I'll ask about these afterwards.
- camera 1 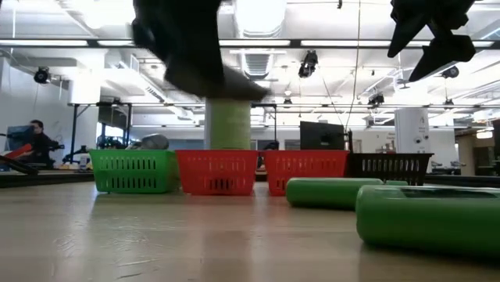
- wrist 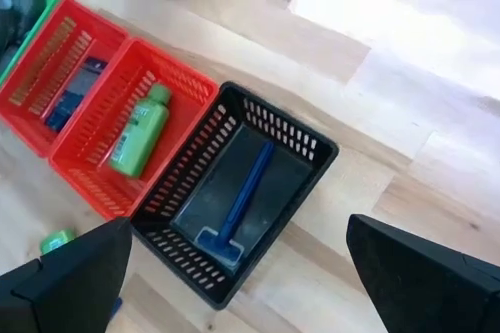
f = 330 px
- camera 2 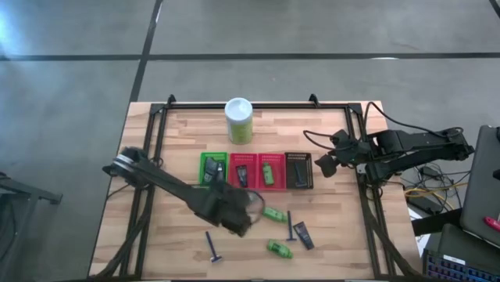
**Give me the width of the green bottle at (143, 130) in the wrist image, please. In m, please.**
That'd be about 0.035 metres.

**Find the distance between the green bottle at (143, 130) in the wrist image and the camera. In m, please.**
Somewhere near 0.327 metres.

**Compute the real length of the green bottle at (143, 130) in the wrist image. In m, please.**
0.099 metres.

